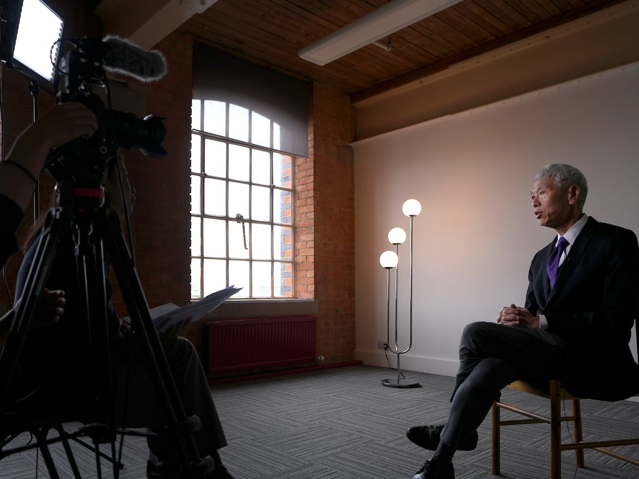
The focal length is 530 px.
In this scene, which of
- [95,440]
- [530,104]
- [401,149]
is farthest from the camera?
[401,149]

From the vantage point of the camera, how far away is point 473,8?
450cm

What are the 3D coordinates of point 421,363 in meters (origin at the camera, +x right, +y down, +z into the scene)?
(1.03, 1.27, 5.45)

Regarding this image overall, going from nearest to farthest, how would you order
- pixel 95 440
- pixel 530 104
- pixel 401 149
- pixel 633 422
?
pixel 95 440, pixel 633 422, pixel 530 104, pixel 401 149

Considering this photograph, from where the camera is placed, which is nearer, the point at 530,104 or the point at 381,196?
the point at 530,104

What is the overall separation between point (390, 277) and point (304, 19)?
273 centimetres

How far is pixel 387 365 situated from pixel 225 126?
9.90ft

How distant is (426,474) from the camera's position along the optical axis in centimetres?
217

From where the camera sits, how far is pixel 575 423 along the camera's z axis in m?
2.53

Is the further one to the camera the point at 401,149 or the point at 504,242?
the point at 401,149

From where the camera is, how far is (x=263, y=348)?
5017 millimetres

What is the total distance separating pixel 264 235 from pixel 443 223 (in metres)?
1.83

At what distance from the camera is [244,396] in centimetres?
418

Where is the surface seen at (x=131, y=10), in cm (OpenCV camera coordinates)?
(-139, -169, 384)

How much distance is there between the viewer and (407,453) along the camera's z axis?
275 centimetres

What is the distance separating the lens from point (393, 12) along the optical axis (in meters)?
4.00

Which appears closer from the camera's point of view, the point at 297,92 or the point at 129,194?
the point at 129,194

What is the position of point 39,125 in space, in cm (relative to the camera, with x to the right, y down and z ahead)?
(-49, -20, 89)

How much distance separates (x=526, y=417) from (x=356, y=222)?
3.11 metres

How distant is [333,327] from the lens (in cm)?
585

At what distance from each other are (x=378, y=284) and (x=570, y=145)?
2.32 metres

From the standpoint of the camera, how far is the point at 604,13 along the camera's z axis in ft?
14.7

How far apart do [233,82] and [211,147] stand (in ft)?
2.22
